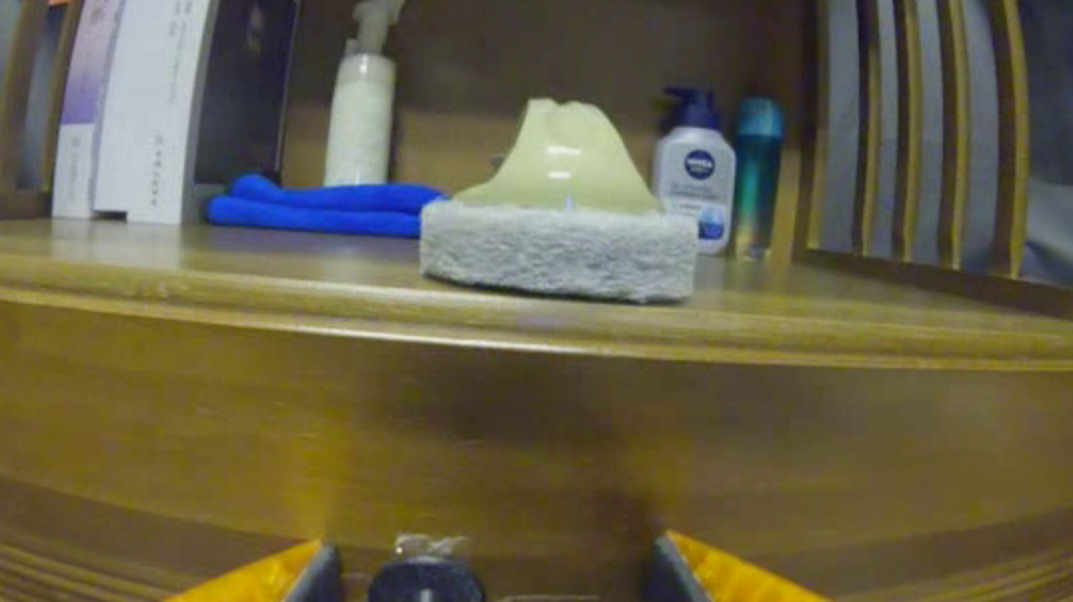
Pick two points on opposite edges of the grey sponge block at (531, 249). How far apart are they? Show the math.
Physical size ≈ 6.9 cm
Edges: (421, 243), (695, 260)
Size in pixels = √((695 − 421)² + (260 − 243)²) = 275 px
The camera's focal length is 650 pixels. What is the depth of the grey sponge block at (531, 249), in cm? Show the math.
Depth = focal length × physical size ÷ size in pixels = 650 × 6.9 ÷ 275 = 16.3 cm
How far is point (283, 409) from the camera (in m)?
0.130
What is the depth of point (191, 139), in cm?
31.7
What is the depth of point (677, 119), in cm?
45.8
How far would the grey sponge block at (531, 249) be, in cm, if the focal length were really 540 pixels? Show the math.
Depth = focal length × physical size ÷ size in pixels = 540 × 6.9 ÷ 275 = 13.5 cm
